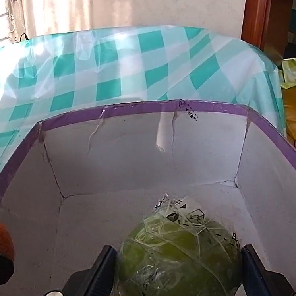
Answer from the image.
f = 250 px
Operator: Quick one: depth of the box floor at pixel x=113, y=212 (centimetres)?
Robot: It's 29.0 cm away.
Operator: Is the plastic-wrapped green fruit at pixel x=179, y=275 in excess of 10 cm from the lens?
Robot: no
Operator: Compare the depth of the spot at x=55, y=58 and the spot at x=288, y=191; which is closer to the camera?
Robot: The spot at x=288, y=191 is in front.
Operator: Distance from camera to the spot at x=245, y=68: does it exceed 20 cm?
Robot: yes
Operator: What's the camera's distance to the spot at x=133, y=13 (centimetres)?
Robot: Close to 91.3 cm.
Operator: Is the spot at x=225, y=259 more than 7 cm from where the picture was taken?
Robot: yes
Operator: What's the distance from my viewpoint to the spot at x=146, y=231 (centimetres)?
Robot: It's roughly 10.2 cm from the lens.
